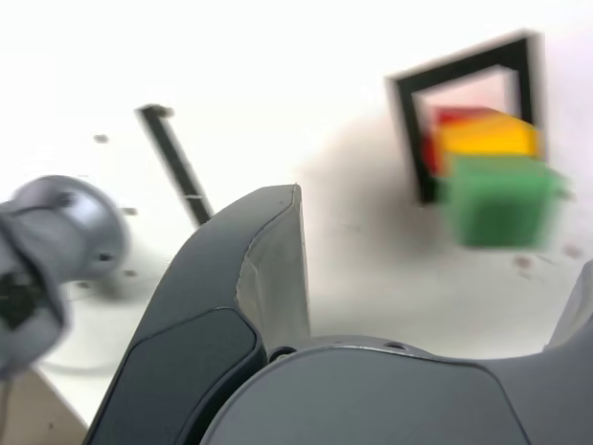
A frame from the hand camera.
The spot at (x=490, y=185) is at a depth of 0.17 m.
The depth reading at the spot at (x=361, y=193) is 0.31 m.
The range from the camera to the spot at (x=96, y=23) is 0.27 m.
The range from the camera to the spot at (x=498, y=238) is 0.18 m.
